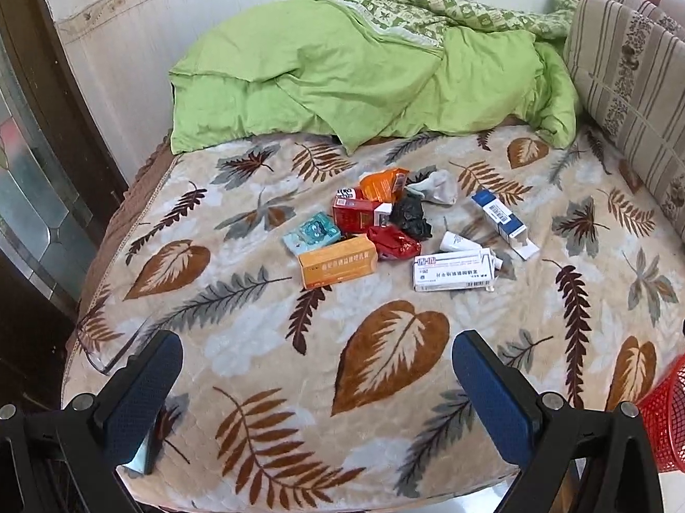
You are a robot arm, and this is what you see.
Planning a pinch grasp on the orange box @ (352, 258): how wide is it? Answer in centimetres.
5.4 centimetres
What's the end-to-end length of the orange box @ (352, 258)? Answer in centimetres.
10.5 centimetres
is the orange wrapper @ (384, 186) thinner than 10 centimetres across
Yes
